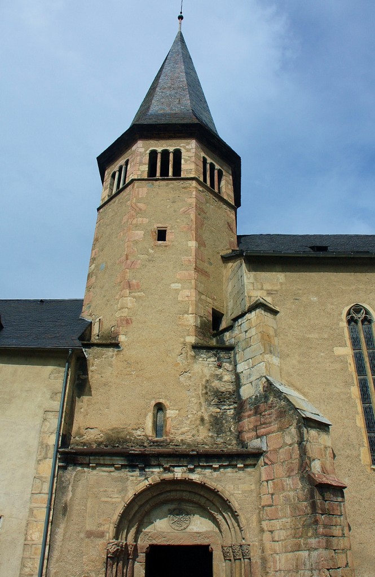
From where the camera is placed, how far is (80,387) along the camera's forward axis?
1027 centimetres

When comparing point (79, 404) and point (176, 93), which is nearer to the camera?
point (79, 404)

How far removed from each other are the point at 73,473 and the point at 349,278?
24.7 ft

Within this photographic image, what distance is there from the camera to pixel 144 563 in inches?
342

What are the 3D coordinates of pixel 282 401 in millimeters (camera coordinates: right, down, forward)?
(1750, 2076, 8930)

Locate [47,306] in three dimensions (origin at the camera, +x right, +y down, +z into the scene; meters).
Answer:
(-4.08, 0.53, 14.12)

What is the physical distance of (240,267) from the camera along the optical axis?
11859 mm

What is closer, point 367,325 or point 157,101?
point 367,325

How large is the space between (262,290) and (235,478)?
433 cm

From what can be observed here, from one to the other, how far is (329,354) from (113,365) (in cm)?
471

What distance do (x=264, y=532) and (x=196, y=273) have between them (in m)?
5.86

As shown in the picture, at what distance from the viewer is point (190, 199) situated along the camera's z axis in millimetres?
13203

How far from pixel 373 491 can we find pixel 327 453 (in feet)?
4.94

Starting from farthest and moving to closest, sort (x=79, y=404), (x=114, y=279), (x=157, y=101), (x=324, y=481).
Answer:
(x=157, y=101), (x=114, y=279), (x=79, y=404), (x=324, y=481)

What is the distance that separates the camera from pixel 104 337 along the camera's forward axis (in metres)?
11.3

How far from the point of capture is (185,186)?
44.3 ft

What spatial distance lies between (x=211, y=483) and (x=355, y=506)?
2676mm

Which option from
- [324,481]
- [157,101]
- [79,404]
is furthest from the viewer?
[157,101]

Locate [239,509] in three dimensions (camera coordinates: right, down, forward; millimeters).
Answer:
(937, 3997, 8781)

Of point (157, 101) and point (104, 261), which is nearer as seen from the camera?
point (104, 261)

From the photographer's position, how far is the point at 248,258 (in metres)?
11.9

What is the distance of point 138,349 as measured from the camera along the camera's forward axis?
1077 cm

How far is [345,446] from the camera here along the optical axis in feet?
31.3
